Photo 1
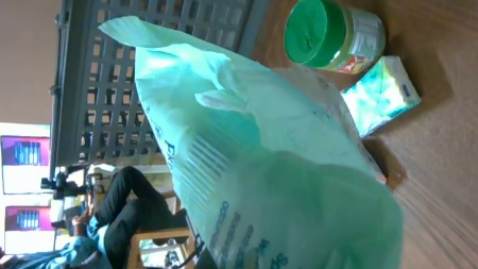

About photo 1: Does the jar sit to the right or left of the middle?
right
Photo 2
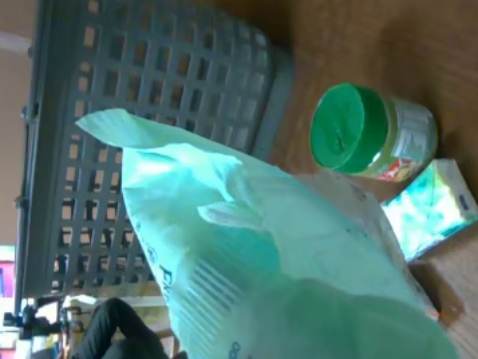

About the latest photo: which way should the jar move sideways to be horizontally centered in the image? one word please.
left
